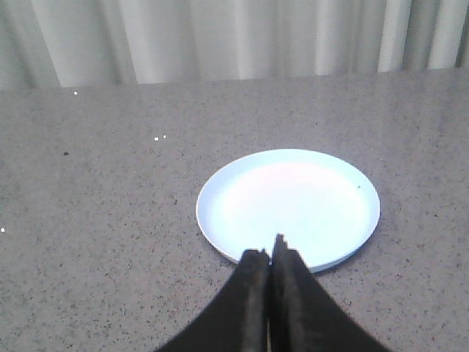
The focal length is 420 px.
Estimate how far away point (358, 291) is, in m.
0.36
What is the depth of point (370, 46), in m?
0.70
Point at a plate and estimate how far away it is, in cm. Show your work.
Pixel: (302, 195)
Opposite edges: (198, 197), (378, 219)
Size in the image = √((378 - 198)² + (219 - 197)²) = 181 px
Actual size ≈ 18.5 cm
Depth = focal length × actual size / size in the image = 420 × 18.5 / 181 = 42.9 cm
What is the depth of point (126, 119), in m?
0.62
